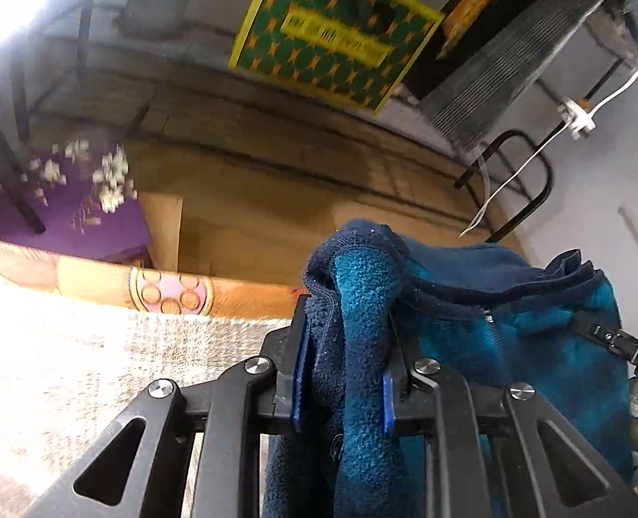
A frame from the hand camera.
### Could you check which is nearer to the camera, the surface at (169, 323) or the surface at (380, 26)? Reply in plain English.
the surface at (169, 323)

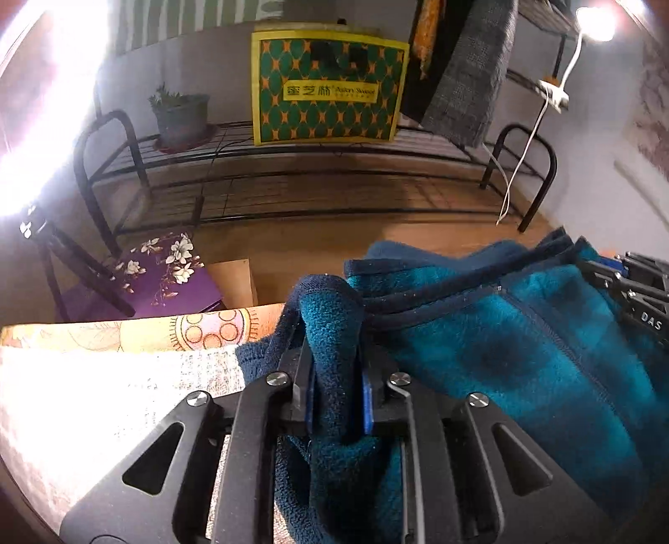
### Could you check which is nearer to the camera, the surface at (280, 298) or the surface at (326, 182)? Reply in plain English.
the surface at (280, 298)

